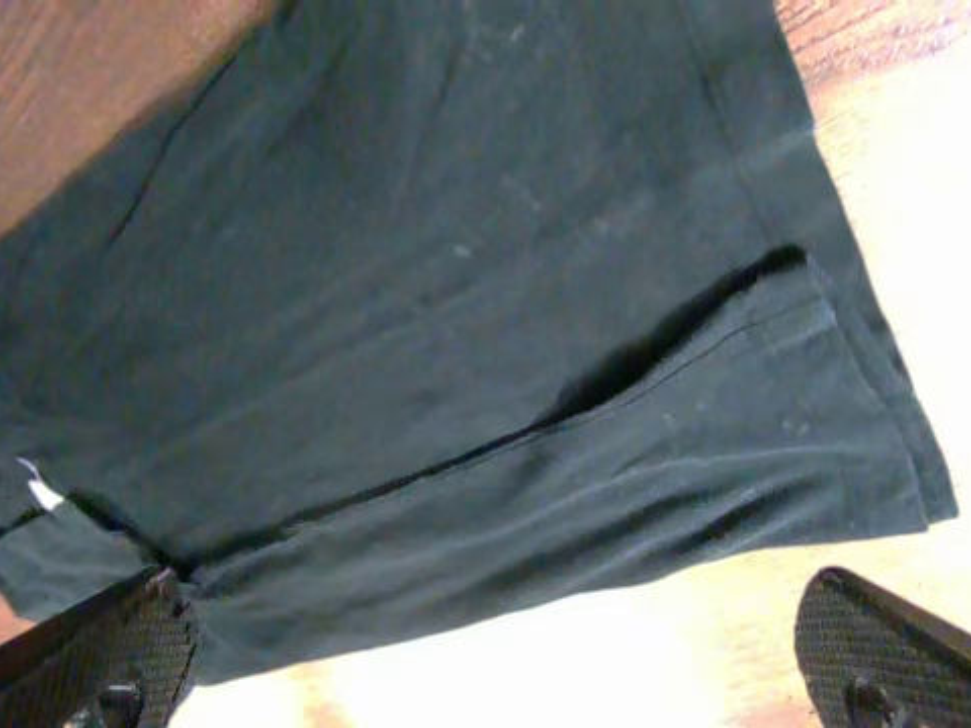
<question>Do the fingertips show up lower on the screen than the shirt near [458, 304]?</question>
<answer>yes</answer>
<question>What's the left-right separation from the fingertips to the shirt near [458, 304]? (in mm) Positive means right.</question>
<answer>-14</answer>
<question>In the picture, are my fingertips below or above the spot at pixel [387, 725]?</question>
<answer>above</answer>
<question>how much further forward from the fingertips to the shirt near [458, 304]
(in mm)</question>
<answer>168</answer>
